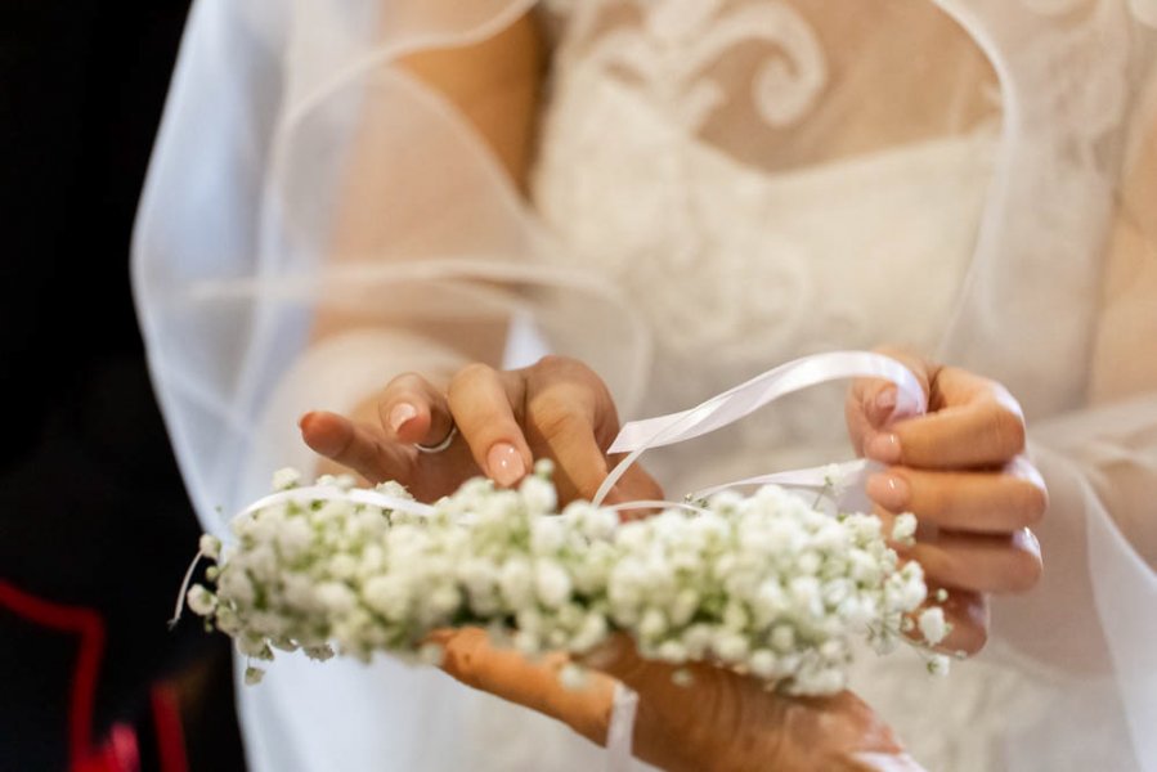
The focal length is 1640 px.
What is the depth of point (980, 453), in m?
0.561
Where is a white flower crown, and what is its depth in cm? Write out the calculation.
Pixel: (569, 580)
Endpoints: (203, 555), (945, 596)
Size in the image = sqrt((945 - 203)**2 + (596 - 555)**2) = 743 px
True size ~ 20.0 cm
Distance from the camera = focal length * true size / size in the image = 1640 * 20.0 / 743 = 44.1 cm
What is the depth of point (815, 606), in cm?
44.0
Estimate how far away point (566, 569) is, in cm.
43.4
